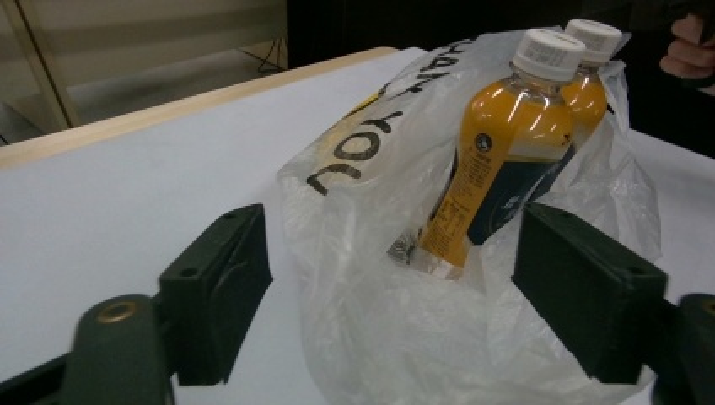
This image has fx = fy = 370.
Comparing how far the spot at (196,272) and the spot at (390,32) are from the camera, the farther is the spot at (390,32).
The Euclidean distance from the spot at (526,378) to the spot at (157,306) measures 221 mm.
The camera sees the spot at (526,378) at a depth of 215 mm.
